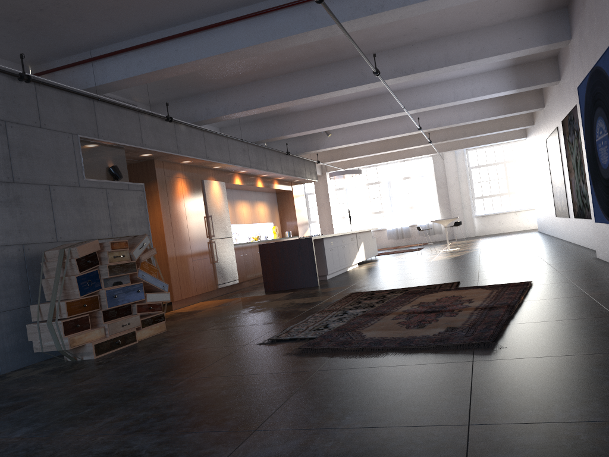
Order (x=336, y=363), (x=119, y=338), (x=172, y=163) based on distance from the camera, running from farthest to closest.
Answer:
(x=172, y=163), (x=119, y=338), (x=336, y=363)

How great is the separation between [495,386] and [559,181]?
1123 cm

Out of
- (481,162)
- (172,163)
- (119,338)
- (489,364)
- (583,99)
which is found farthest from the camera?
(481,162)

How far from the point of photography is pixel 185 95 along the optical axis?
1005 cm

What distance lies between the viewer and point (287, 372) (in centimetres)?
390

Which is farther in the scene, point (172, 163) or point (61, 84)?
point (172, 163)

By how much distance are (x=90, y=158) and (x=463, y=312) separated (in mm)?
5391

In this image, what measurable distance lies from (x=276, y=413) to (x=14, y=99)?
518 cm

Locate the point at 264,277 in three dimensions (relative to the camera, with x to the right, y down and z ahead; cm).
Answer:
(-124, 75, 1052)

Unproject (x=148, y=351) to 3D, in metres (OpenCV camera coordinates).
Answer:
(-1.90, 1.19, 5.62)

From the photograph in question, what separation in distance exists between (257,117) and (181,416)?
10.2 metres

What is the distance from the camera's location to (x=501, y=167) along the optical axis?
22.4 meters

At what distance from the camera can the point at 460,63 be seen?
8724 mm

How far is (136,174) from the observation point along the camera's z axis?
9.48 m

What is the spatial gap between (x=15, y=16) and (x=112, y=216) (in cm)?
266

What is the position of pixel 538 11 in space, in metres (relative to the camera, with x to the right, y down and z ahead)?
(3.29, -3.57, 8.20)

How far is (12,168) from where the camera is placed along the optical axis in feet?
19.3

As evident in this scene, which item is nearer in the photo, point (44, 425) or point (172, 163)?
point (44, 425)

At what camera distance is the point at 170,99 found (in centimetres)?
1015

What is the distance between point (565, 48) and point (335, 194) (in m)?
15.0

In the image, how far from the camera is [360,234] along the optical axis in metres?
14.7

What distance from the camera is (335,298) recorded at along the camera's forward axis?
7.95 metres

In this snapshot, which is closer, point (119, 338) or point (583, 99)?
point (119, 338)
